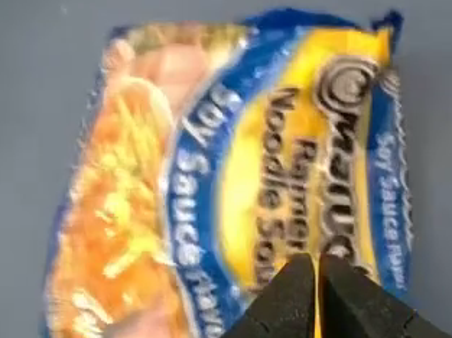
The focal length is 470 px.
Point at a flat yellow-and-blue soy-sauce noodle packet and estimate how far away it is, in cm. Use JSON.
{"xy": [238, 188], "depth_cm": 13.4}
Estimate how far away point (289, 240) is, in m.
0.131
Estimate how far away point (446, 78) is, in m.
0.162
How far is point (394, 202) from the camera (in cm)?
13.8
